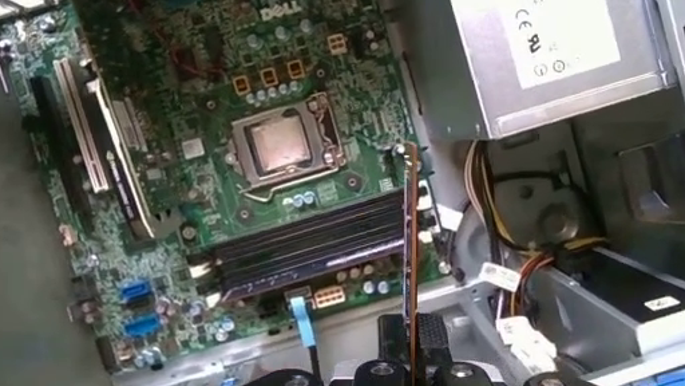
**Question:** Calculate the distance from the processor socket at (288, 145) to the motherboard at (220, 132). Round it. Spell it out.
**Answer:** two inches

**Question:** Check whether the width of the processor socket at (288, 145) is under 2.8 inches.
**Answer:** yes

**Question:** What is the distance between the camera and the processor socket at (288, 145)? Round it. Spell it out.
**Answer:** fourteen inches

**Question:** Need to know how long the processor socket at (288, 145) is before moving on. Round it. Spell it out.
**Answer:** three inches

**Question:** From this vantage point, how far off is the motherboard at (220, 132)? Round it. Spell it out.
**Answer:** fourteen inches

